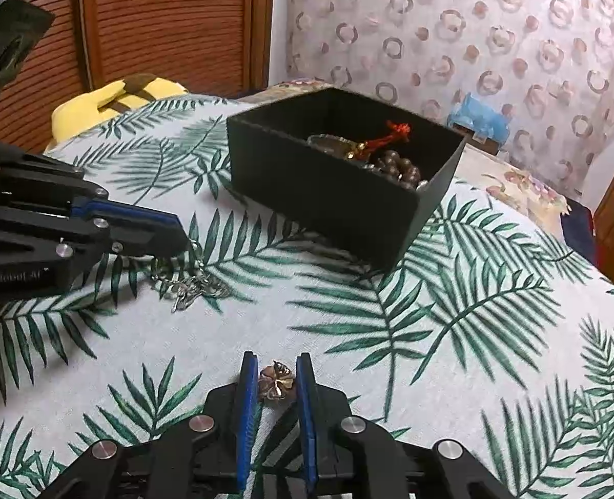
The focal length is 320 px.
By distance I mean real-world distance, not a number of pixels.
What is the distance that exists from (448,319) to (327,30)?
7.296ft

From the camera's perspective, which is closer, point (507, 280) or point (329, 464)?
point (329, 464)

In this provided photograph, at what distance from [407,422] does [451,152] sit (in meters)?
0.20

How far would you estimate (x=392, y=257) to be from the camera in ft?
0.55

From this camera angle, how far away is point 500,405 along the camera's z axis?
0.401ft

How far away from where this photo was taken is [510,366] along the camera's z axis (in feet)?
0.46

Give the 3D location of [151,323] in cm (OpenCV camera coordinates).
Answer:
(-7.5, 3.5, 13.8)

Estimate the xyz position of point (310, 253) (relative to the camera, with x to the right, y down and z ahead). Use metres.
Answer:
(0.002, 0.002, 0.183)

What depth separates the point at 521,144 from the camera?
1.56 metres

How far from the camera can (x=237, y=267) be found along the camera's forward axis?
17.0 centimetres

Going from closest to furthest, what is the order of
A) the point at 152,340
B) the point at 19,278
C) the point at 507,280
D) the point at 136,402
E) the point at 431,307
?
the point at 19,278 → the point at 136,402 → the point at 152,340 → the point at 431,307 → the point at 507,280

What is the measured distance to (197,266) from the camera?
0.17 m

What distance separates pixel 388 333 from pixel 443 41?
6.699ft

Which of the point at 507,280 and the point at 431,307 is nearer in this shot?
the point at 431,307

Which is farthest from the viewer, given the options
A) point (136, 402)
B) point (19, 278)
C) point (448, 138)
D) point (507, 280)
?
point (448, 138)

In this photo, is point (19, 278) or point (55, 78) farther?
point (55, 78)

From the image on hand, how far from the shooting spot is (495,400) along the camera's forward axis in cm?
12.4

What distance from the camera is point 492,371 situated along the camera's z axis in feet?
0.45

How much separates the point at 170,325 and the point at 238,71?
52.28 inches

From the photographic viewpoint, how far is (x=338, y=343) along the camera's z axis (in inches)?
5.61

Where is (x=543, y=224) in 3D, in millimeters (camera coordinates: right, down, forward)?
(789, -107, 836)

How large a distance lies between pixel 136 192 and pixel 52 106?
2.497 feet

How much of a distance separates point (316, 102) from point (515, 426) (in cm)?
26.8
